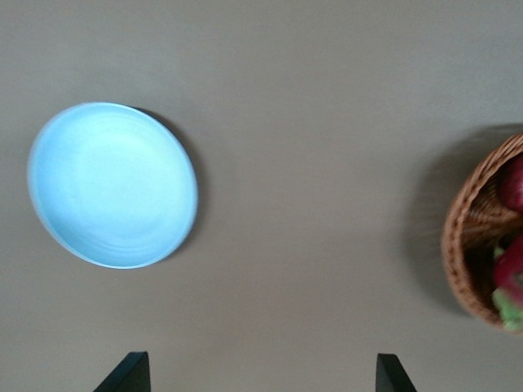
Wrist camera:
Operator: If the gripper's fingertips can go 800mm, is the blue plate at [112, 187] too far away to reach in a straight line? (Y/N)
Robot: N
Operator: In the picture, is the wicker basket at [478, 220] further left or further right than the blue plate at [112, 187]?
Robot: right
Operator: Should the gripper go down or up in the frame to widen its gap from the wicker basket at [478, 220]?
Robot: down
